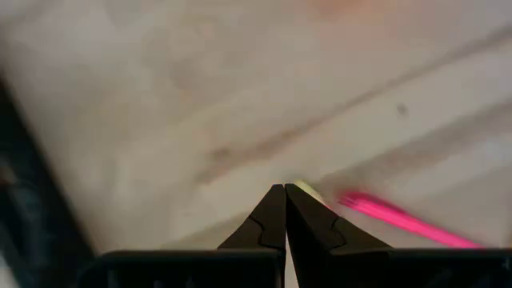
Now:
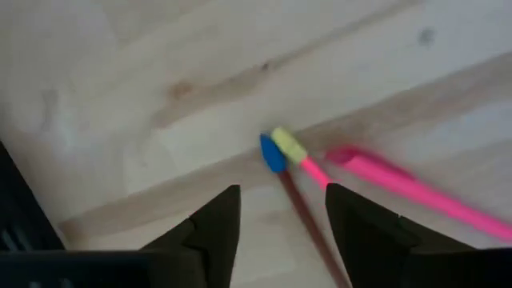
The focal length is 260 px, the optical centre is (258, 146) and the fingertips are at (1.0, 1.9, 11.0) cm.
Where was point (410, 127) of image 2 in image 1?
[401, 174]
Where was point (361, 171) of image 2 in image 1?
[367, 210]
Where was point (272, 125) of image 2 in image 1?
[294, 176]
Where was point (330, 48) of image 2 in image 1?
[334, 119]
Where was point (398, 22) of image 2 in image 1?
[381, 100]
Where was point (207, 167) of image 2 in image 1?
[243, 213]
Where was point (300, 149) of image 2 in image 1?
[317, 194]
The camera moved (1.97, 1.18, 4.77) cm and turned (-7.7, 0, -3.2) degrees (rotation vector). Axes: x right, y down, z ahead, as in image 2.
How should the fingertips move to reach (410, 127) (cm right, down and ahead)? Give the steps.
Match in image 1: (401, 174)
Lens distortion: small
With the camera's turn undone = (401, 174) rotated by (7.7, 0, 3.2) degrees = (399, 147)
Parallax in y = 147 - 127 = 20 px
Pixels from centre = 147 - 146 = 1 px
Depth = (focal length · move down - pixels from centre · move ahead) / parallax = (260 · 1.18 - 1 · 4.77) / 20 = (306.8 - 4.77) / 20 = 302.03 / 20 = 15.1 cm
Right of the camera ≈ 9.0 cm
Down from the camera ≈ -1.1 cm
Offset = (right, down, depth) - fingertips = (9.0, -1.1, 15.1) - (1.0, 1.9, 11.0) = (8.0, -3.0, 4.1) cm
Between the fingers? no
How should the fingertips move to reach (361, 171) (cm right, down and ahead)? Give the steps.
Match in image 1: (367, 210)
Lens distortion: small
With the camera's turn undone = (367, 210) rotated by (7.7, 0, 3.2) degrees = (362, 180)
Parallax in y = 180 - 171 = 9 px, too small to triangulate
Depth by eye ≈ 15.4 cm
Right of the camera = (x - centre x) · depth / focal length = (361 - 258) · 15.4 / 260 = 6.1 cm
Down from the camera = (y - centre y) · depth / focal length = (171 - 146) · 15.4 / 260 = 1.5 cm
Offset = (right, down, depth) - fingertips = (6.1, 1.5, 15.4) - (1.0, 1.9, 11.0) = (5.1, -0.4, 4.4) cm
Between the fingers? no
